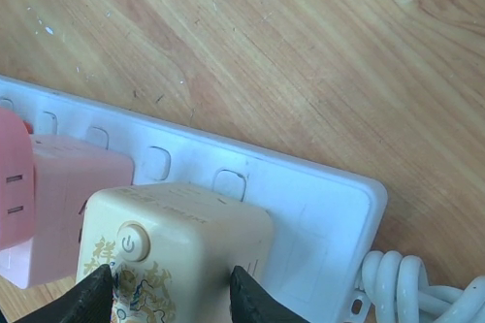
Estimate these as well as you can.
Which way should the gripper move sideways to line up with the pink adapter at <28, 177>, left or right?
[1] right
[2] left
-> 2
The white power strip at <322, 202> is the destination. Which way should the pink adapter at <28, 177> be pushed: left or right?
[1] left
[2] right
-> 2
